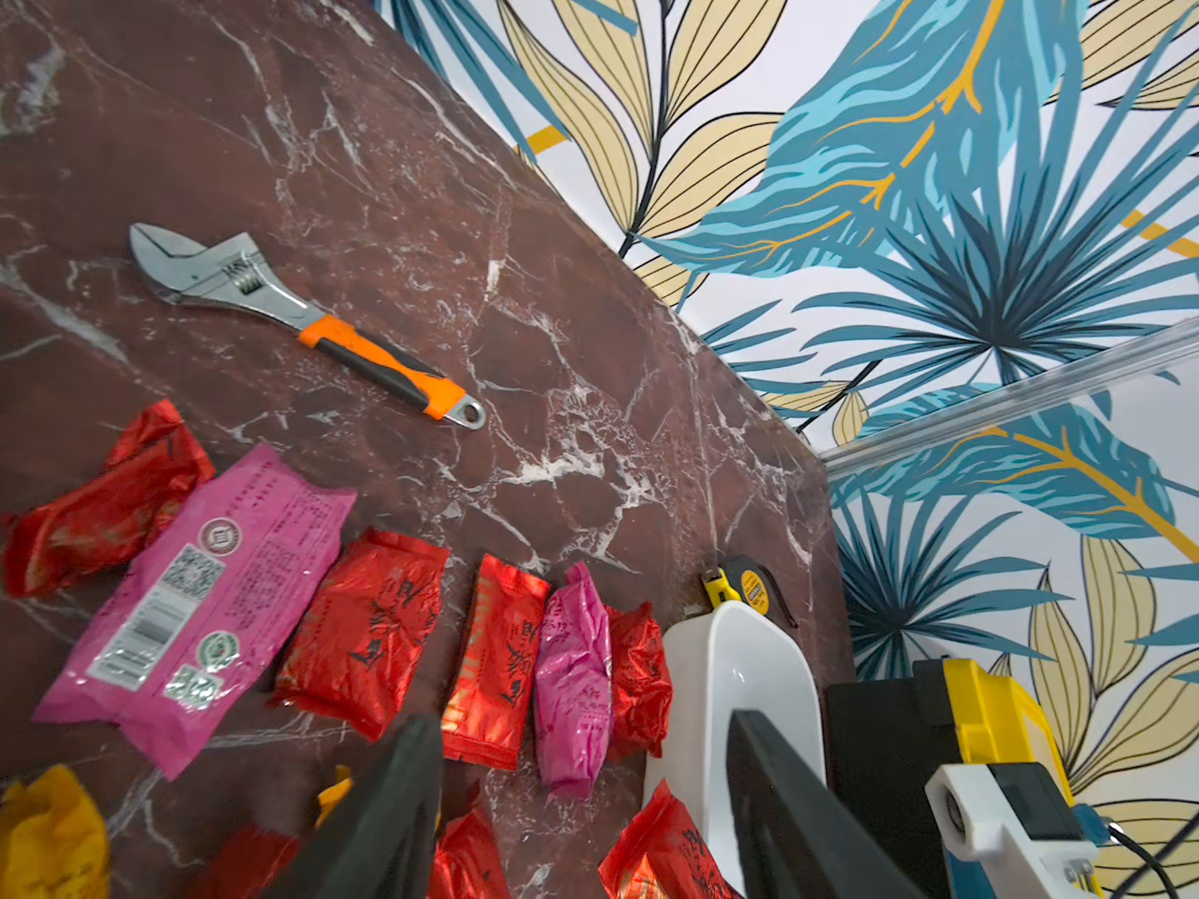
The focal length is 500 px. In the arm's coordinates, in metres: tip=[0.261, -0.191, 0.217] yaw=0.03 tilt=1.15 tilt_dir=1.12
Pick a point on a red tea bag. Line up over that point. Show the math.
Red tea bag: pixel (487, 713)
Spot straight below the gripper: (249, 728)
Offset right in the picture ~ 0.115 m
Offset up in the picture ~ 0.007 m
Picture right, in the arm's axes = (cos(yaw), sin(yaw)) = (cos(0.03), sin(0.03)) = (1.000, 0.030)
Picture up, in the arm's axes = (-sin(yaw), cos(yaw)) = (-0.030, 1.000)
Move = offset right * picture right + offset up * picture up = 0.115 * (1.000, 0.030) + 0.007 * (-0.030, 1.000) = (0.115, 0.010) m
New position = tip + move = (0.261, -0.191) + (0.115, 0.010) = (0.376, -0.181) m
Length of the move = sqrt(0.115**2 + 0.010**2) = 0.115 m
Lined up before moving (within 0.02 m)? 0.115 >= 0.02, so no
